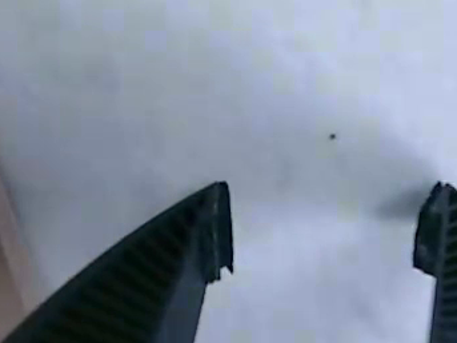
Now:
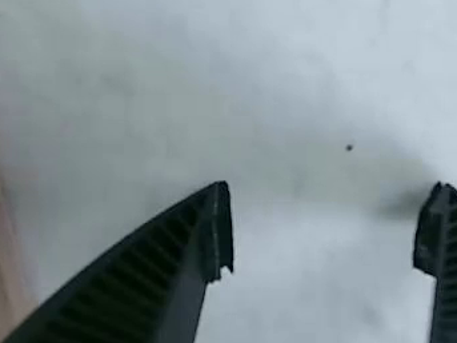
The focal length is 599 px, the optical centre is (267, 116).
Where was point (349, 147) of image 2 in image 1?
[333, 137]
